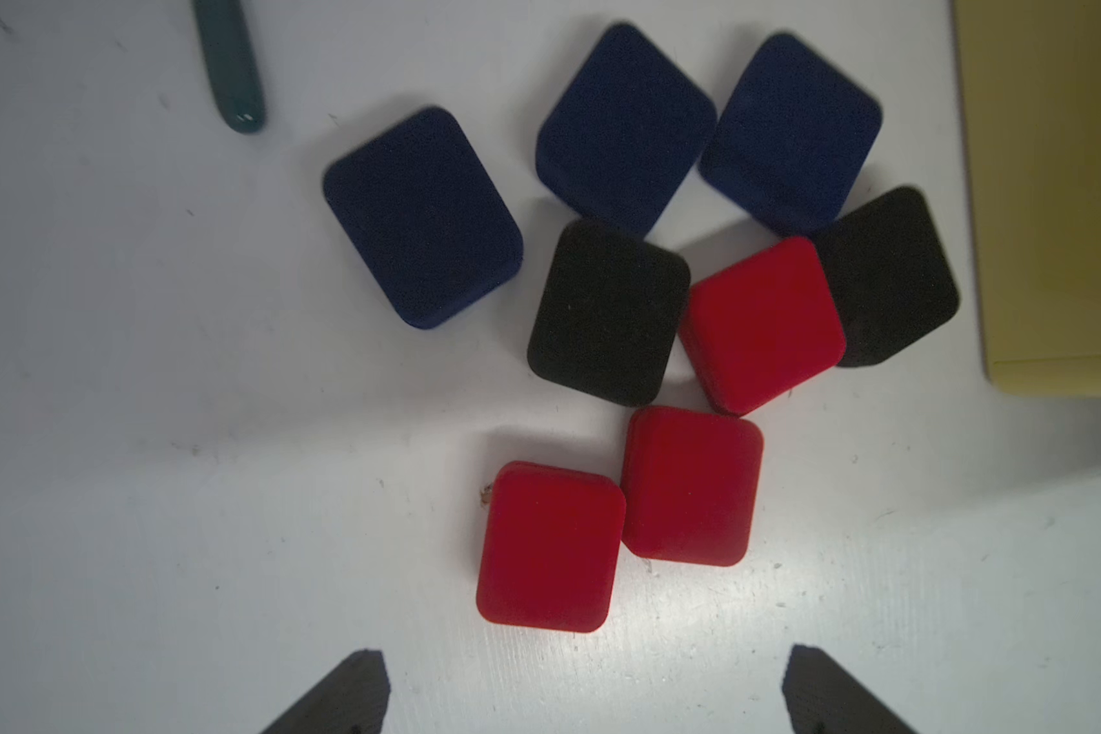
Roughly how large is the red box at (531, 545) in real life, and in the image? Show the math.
Real size ≈ 5.4 cm
Opposite edges: (484, 538), (616, 559)
Size in pixels = √((616 - 484)² + (559 - 538)²) = 134 px
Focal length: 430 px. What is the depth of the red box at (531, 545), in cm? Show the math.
Distance from the camera = focal length · real size / size in pixels = 430 · 5.4 / 134 = 17.3 cm
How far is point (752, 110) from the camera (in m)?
0.184
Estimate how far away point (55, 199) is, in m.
0.167
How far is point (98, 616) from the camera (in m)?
0.177
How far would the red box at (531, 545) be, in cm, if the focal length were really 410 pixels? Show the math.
Distance from the camera = focal length · real size / size in pixels = 410 · 5.4 / 134 = 16.5 cm
